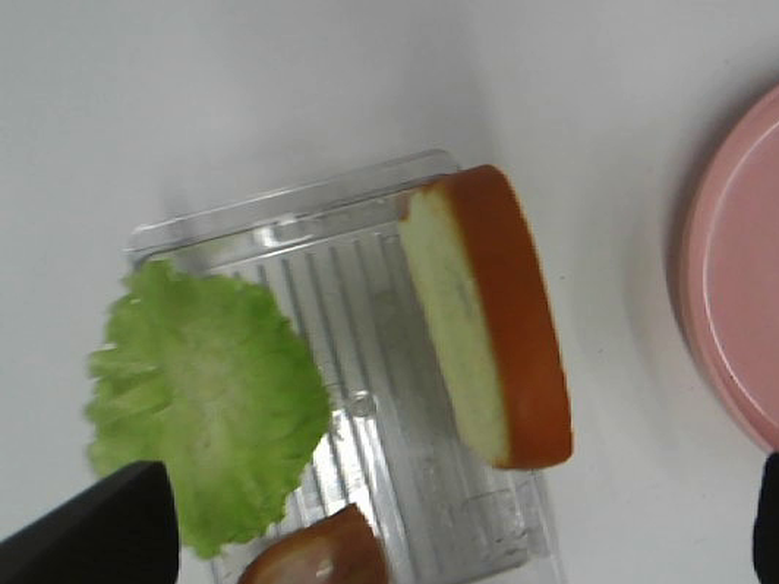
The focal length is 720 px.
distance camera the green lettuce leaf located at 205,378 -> 29.9 cm
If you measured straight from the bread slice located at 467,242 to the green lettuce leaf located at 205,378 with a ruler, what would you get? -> 14.7 cm
